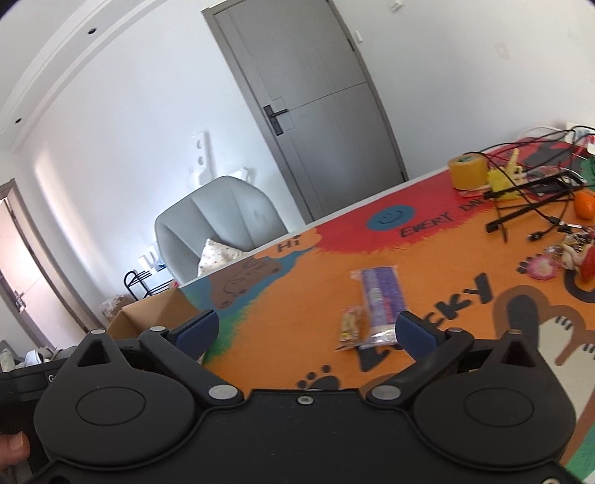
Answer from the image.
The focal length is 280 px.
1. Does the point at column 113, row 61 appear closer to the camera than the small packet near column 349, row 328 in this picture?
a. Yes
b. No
b
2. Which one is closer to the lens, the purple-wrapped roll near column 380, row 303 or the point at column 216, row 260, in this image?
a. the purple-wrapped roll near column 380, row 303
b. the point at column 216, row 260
a
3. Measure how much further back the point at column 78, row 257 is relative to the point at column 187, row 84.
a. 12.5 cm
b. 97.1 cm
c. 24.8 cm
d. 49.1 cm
d
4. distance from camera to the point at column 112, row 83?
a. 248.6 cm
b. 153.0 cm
b
